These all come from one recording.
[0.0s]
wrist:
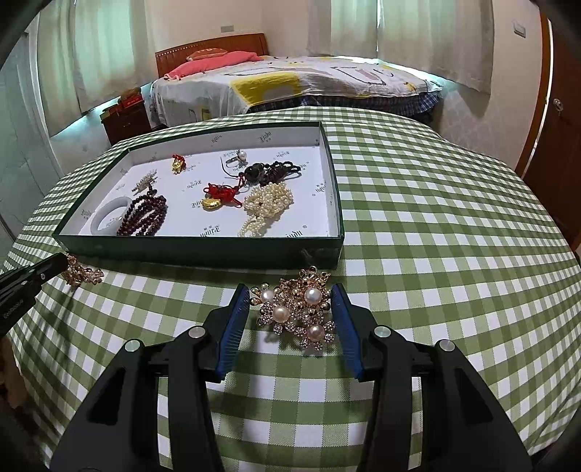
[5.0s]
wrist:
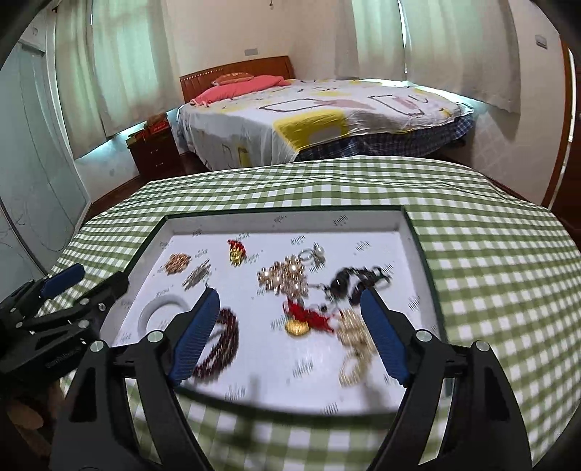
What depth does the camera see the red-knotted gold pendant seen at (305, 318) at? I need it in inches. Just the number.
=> 7.2
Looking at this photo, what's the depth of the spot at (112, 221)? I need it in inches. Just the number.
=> 16.0
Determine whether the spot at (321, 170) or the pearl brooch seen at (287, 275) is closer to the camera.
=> pearl brooch seen at (287, 275)
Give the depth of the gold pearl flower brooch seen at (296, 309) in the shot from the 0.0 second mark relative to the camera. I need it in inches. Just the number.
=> 4.8
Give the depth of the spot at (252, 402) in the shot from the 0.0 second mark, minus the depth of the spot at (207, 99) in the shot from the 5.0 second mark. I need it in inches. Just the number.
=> -61.6
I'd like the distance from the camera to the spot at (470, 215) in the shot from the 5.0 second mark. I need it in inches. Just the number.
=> 10.2
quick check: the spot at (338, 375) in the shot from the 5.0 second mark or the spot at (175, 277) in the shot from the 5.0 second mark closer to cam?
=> spot at (338, 375) in the shot from the 5.0 second mark
